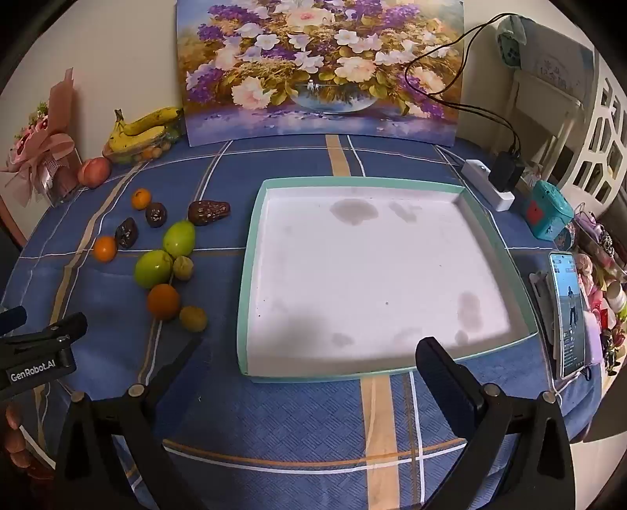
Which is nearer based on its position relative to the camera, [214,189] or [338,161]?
[214,189]

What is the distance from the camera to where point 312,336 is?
0.199 meters

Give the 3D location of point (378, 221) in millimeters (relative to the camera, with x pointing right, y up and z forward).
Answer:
(80, 57, 277)

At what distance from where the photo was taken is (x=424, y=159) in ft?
1.246

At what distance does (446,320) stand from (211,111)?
1.710 feet

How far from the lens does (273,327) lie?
0.669 feet

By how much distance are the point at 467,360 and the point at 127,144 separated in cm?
68.2

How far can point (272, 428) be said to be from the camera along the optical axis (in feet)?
0.506

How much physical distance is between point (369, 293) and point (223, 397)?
16.0cm

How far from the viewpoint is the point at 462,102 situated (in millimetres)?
398

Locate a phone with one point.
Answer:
(570, 314)

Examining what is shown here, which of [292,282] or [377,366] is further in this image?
[292,282]

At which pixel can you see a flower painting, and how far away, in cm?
(321, 67), 32.7 cm

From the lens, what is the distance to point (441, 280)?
0.752 ft

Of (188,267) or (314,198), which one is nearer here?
(188,267)

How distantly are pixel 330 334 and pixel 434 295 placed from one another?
0.370ft

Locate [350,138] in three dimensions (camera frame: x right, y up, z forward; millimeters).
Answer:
(74, 252, 412)

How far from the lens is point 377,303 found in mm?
215

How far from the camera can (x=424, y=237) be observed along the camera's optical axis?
264mm
